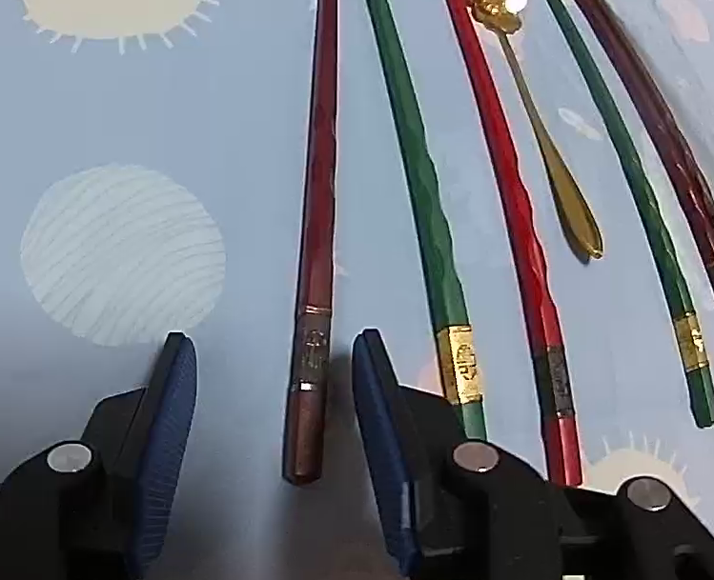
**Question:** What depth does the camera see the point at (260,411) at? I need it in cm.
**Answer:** around 12.7 centimeters

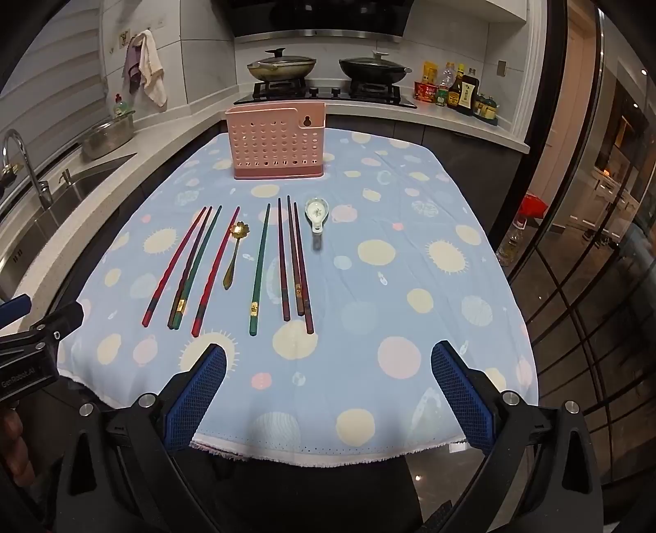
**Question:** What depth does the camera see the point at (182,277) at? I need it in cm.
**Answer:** around 29.5 centimeters

